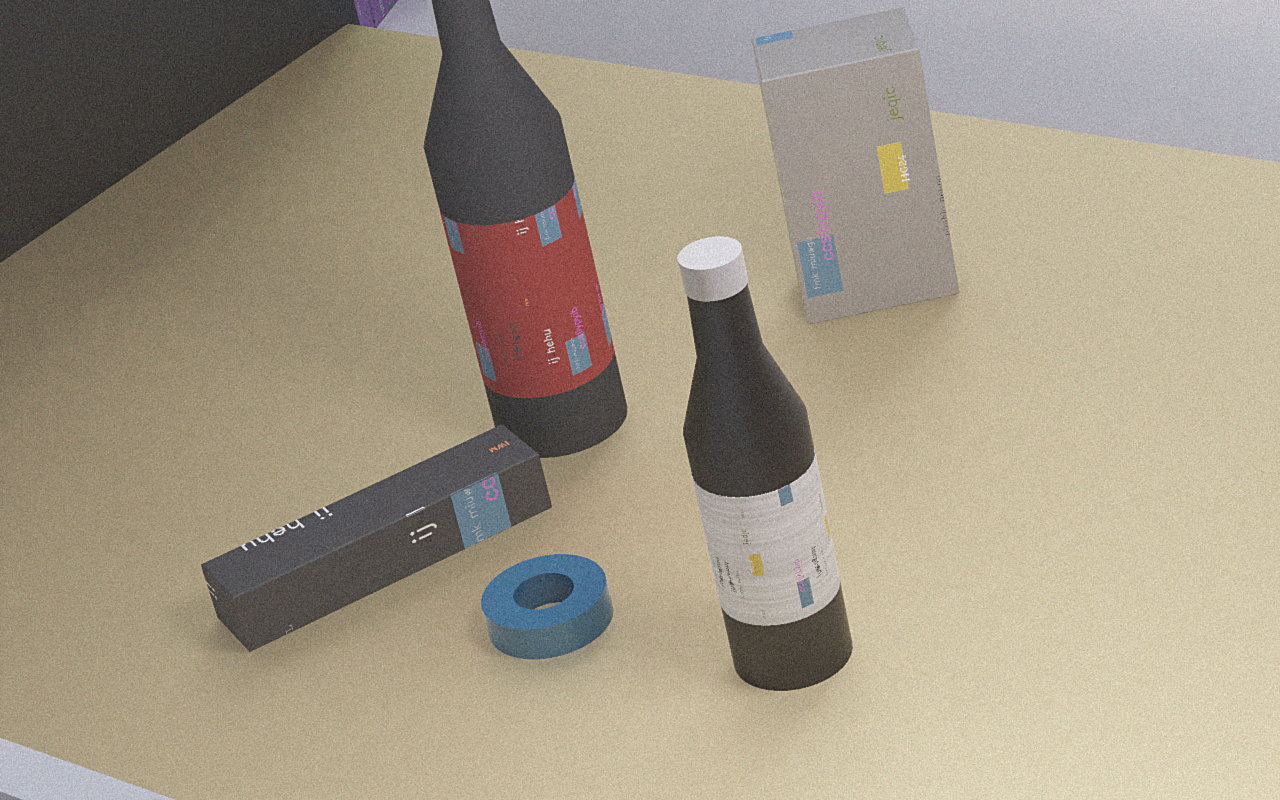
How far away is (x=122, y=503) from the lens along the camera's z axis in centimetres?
187.4

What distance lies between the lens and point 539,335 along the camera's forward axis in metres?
1.785

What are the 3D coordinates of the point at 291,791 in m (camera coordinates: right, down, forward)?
(-0.171, 0.192, 1.607)

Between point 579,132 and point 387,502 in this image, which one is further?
point 579,132

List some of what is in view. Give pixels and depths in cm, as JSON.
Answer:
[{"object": "box", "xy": [376, 537], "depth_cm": 173.1}]

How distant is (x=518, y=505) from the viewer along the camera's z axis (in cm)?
177.0

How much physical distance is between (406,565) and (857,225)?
1.094 ft

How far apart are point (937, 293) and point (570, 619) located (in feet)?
1.180

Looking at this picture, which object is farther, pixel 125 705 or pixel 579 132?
pixel 579 132

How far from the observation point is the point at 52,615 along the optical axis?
1787 millimetres

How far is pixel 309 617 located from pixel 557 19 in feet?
2.630

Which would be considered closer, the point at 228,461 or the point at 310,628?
the point at 310,628

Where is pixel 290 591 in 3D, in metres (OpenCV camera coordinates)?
(-0.184, 0.101, 1.717)

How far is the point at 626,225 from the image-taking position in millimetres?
2045

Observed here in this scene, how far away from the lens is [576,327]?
5.881 ft

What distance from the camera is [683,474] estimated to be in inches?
70.28

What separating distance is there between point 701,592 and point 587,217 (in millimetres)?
440

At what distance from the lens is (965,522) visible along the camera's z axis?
5.555 ft
